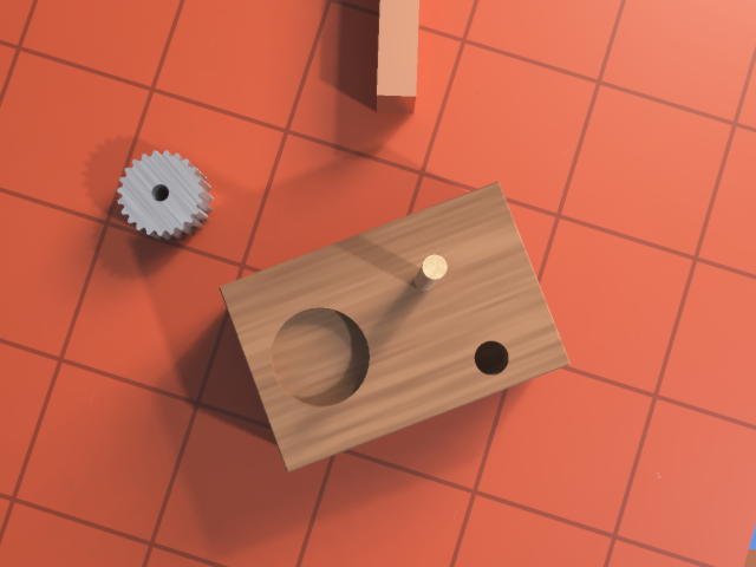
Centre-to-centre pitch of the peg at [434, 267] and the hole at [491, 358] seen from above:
3.6 cm
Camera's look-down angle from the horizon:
86°
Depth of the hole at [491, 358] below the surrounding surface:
1.3 cm
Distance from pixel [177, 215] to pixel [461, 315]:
11.6 cm
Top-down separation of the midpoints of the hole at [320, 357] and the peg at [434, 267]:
4.5 cm
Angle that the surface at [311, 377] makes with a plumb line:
90°
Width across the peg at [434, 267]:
0.7 cm
